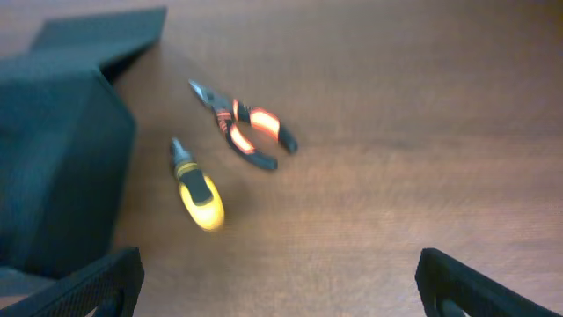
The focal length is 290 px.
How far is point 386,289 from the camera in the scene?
228 millimetres

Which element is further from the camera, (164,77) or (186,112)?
(164,77)

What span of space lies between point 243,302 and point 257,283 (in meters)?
0.018

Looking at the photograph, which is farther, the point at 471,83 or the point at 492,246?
the point at 471,83

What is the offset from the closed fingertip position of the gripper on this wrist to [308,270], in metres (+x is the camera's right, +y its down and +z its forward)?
(0.025, 0.060, 0.144)

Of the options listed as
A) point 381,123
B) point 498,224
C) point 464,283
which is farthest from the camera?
point 381,123

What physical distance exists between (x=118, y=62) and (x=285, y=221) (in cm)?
33.5

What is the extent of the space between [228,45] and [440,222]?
34.2 centimetres

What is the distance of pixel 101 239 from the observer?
252 mm

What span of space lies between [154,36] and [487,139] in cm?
45.5

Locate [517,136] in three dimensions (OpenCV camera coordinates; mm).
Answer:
(249, -21, 294)

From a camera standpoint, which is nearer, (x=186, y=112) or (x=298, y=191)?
(x=298, y=191)

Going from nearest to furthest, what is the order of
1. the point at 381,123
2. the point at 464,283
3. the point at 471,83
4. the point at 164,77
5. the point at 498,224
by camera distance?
the point at 464,283 < the point at 498,224 < the point at 381,123 < the point at 471,83 < the point at 164,77

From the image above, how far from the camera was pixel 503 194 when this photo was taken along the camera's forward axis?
262 millimetres

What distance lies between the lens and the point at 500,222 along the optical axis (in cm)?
24.9

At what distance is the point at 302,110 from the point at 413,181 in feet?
0.464

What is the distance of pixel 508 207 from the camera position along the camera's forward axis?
256mm

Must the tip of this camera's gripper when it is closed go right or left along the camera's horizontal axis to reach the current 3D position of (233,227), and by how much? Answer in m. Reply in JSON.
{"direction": "left", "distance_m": 0.042}

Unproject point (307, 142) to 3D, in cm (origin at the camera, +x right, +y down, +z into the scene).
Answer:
(3.1, -1.6, 30.7)

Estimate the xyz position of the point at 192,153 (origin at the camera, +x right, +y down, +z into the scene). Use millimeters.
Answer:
(-94, -4, 309)

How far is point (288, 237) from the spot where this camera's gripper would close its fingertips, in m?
0.164

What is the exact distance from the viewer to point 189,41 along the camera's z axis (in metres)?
0.416

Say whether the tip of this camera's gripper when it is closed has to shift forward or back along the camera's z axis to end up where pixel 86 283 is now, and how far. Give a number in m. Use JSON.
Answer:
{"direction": "back", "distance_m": 0.026}

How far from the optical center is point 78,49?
0.411 meters

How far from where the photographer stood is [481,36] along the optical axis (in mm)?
381

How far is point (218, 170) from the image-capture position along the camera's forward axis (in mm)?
296

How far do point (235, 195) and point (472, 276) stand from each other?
228 mm
